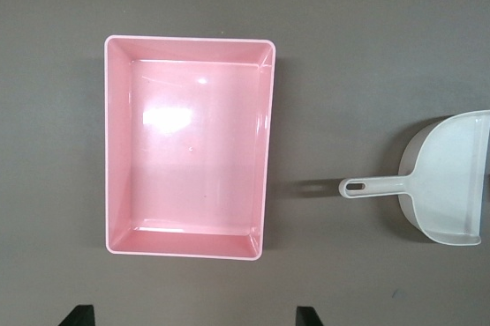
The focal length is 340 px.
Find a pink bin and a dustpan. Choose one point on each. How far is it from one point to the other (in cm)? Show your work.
Pink bin: at (189, 100), depth ≈ 58.8 cm
Dustpan: at (438, 184), depth ≈ 60.2 cm
Offset across the image ≈ 46.3 cm
Depth offset = 60.2 - 58.8 = 1.4 cm
Distance = sqrt(offset across the image^2 + depth offset^2) = sqrt(46.3^2 + 1.4^2) = 46.3 cm
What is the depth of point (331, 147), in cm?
60.0
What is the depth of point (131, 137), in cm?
59.6
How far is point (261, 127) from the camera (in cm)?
55.5
